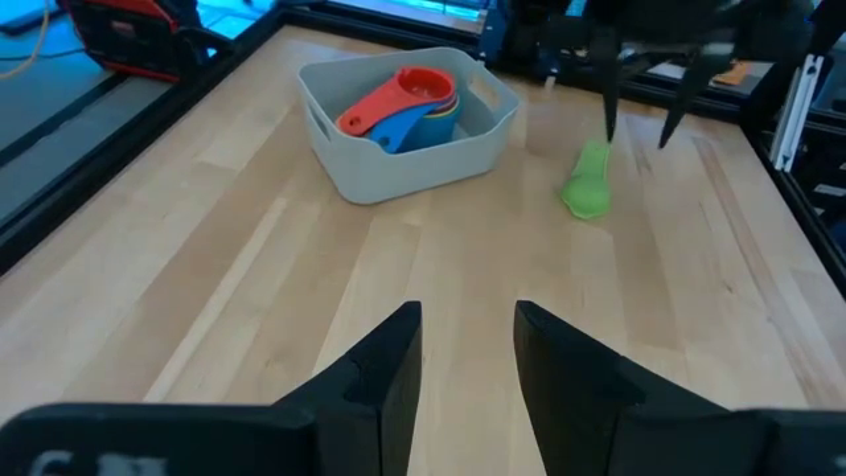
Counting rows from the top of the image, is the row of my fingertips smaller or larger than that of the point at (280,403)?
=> smaller
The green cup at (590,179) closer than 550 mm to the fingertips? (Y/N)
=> Y
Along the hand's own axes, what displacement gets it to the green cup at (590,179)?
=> 165 mm to the right, 37 mm down, 362 mm forward
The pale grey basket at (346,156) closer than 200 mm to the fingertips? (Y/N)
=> N
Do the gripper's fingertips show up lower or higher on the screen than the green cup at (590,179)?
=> lower
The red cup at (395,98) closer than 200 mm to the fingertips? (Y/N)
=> N
